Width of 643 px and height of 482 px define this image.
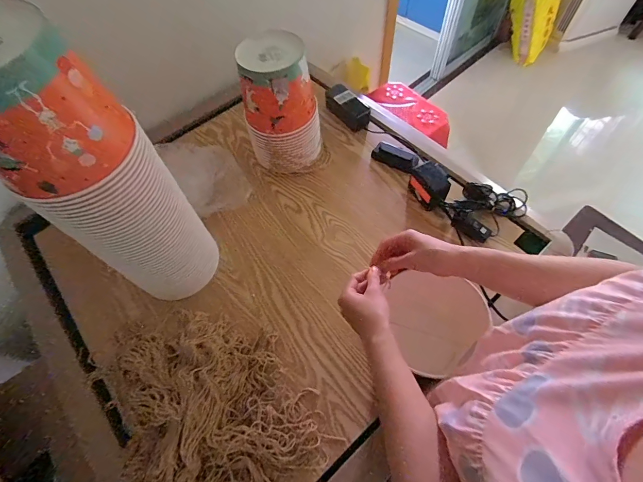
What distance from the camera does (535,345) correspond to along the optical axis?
32.1 cm

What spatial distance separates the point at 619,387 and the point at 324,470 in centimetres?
41.9

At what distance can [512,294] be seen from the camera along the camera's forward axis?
44.4 cm

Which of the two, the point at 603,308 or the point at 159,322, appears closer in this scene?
the point at 603,308

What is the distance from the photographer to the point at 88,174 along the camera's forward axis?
0.371m

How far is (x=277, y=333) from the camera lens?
0.612 meters

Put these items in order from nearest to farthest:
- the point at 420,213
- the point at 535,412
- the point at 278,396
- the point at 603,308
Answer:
the point at 535,412
the point at 603,308
the point at 278,396
the point at 420,213

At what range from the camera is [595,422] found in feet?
0.728

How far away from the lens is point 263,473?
496mm

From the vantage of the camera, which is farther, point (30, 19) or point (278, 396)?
point (278, 396)

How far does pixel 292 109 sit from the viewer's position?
0.657 meters

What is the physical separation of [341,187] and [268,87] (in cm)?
25.9

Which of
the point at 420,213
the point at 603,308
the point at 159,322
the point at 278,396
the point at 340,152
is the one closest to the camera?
the point at 603,308

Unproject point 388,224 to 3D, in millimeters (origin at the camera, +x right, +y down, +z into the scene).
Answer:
(142, -34, 717)

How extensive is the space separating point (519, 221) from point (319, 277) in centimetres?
43.2

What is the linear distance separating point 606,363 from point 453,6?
6.751ft

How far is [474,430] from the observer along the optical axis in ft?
0.928

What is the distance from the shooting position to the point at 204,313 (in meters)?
0.633

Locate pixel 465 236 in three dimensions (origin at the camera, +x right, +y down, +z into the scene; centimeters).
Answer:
(28.9, -1.0, 68.1)

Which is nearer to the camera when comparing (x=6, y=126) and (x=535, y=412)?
(x=535, y=412)

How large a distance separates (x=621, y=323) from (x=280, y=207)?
0.602 m

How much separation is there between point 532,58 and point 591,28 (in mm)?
528

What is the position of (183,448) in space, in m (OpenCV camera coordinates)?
(-0.194, 0.290, 0.475)
